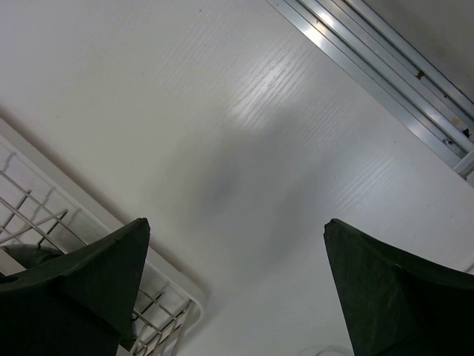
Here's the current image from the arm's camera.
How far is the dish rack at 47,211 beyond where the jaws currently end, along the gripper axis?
about 109 mm
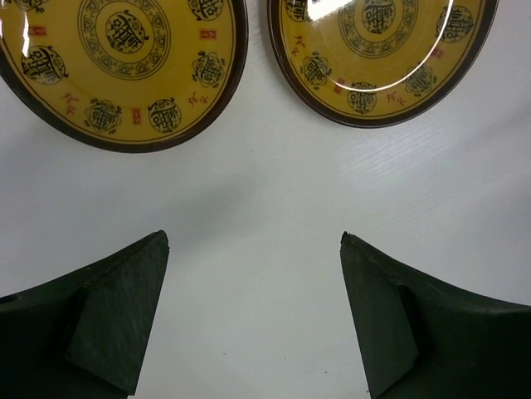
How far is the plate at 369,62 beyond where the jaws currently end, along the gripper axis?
about 137 mm
